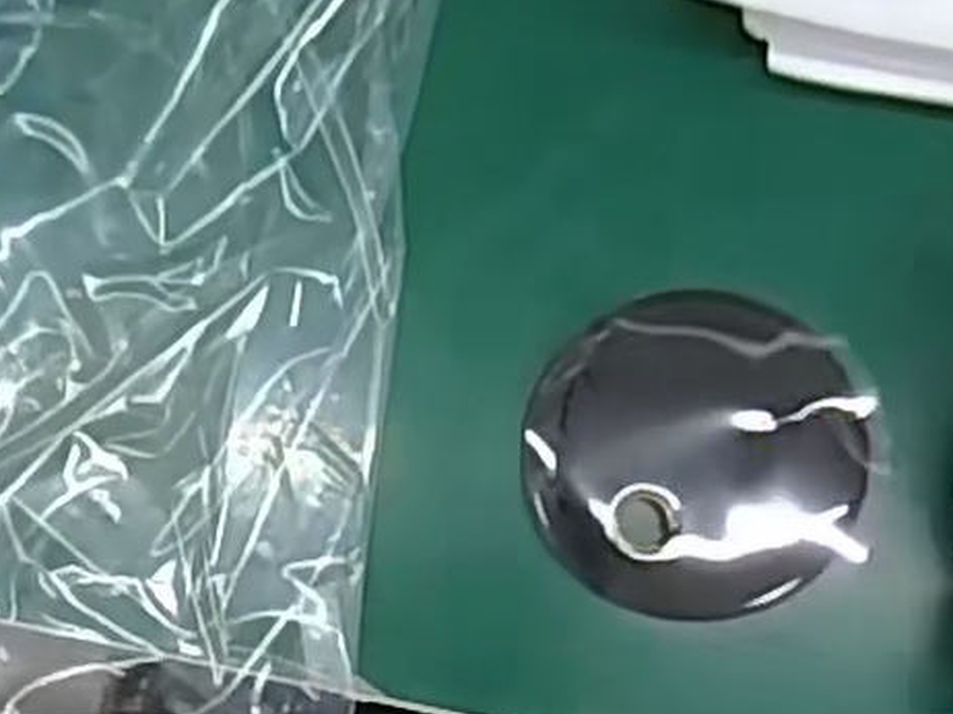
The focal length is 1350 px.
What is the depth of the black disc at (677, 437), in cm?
32.3
